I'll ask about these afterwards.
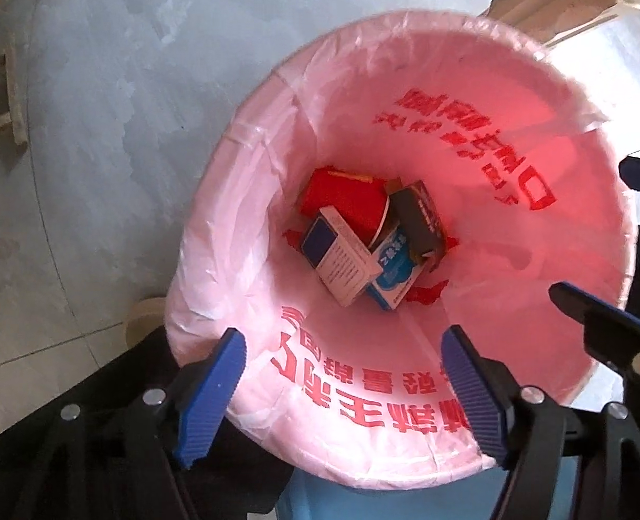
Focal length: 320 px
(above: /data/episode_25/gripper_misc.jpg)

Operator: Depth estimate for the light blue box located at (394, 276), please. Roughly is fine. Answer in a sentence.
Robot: The light blue box located at (394, 276) sits about 339 millimetres away.
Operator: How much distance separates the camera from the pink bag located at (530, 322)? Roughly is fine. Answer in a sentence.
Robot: It's 211 millimetres away.
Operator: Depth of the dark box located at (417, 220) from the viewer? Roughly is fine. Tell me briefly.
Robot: Around 332 millimetres.
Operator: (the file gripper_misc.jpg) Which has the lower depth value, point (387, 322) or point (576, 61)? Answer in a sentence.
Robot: Point (387, 322) is nearer the lens.
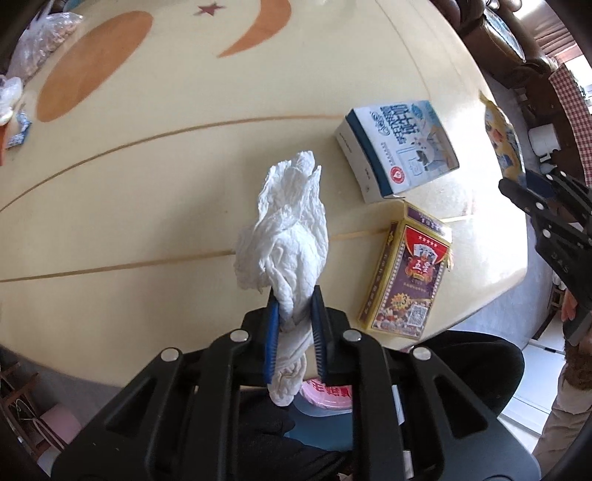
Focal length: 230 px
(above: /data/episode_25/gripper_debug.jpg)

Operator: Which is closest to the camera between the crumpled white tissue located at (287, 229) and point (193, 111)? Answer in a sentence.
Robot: The crumpled white tissue located at (287, 229) is closer to the camera.
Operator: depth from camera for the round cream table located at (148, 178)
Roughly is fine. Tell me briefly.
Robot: 146 millimetres, roughly.
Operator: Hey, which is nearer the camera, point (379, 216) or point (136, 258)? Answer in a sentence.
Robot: Point (136, 258) is in front.
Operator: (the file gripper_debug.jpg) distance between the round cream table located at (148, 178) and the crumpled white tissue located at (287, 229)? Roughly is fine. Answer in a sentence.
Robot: That's roughly 122 millimetres.
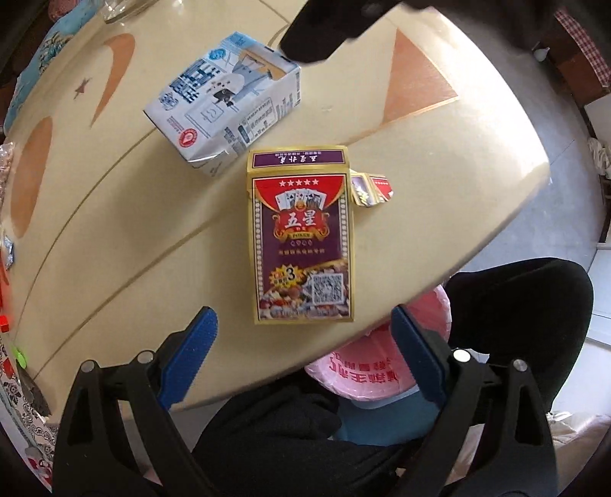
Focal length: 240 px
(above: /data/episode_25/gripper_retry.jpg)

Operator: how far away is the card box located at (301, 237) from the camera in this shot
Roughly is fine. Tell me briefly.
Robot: Depth: 119 millimetres.
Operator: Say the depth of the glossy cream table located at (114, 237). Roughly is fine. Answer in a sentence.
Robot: It's roughly 136 millimetres from the lens.
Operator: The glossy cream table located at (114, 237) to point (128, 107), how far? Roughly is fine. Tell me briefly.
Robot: approx 114 millimetres
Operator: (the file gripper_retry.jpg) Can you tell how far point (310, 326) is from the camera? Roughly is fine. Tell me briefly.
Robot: Maybe 145 millimetres.
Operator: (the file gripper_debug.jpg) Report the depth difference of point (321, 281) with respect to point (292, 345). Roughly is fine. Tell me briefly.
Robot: 56 millimetres more distance.
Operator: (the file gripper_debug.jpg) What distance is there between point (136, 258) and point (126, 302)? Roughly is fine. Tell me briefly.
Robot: About 40 millimetres, straight-line.
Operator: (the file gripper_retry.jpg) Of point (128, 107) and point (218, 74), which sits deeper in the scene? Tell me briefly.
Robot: point (128, 107)
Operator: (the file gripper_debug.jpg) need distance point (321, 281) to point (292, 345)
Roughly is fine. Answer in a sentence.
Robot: It's about 65 millimetres.
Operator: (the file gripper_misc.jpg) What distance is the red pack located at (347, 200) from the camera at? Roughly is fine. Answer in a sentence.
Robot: The depth is 330 millimetres.
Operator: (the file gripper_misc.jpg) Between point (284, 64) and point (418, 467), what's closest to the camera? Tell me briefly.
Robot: Should be point (284, 64).
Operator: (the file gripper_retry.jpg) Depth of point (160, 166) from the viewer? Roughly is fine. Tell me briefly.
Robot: Depth: 137 millimetres.
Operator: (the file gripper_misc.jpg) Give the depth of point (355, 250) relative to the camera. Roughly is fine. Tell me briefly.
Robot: About 308 millimetres.
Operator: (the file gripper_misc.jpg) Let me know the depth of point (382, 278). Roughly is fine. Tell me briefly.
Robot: 333 millimetres or so.
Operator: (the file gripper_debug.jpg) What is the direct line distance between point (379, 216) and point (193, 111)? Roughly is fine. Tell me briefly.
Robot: Just about 177 millimetres.
